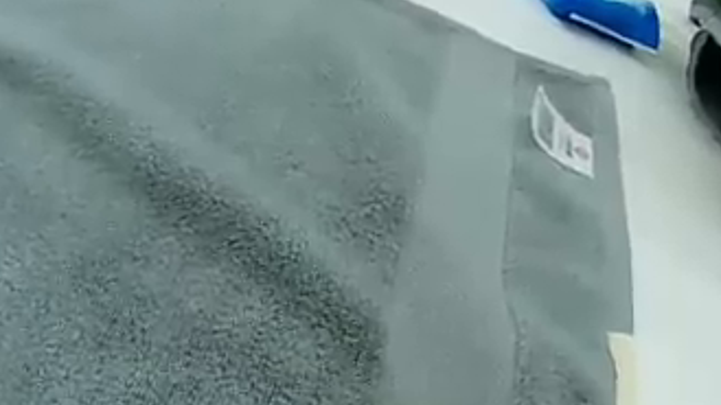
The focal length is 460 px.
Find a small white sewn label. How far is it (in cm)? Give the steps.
Position in the image: (564, 143)
Opposite edges: (532, 109), (593, 172)
Size in pixels = sqrt((593 - 532)^2 + (172 - 109)^2) = 88 px
Actual size: about 4.3 cm
Depth = focal length * actual size / size in pixels = 460 * 4.3 / 88 = 22.5 cm
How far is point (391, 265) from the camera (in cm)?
14.0
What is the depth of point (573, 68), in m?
0.275
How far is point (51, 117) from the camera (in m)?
0.121
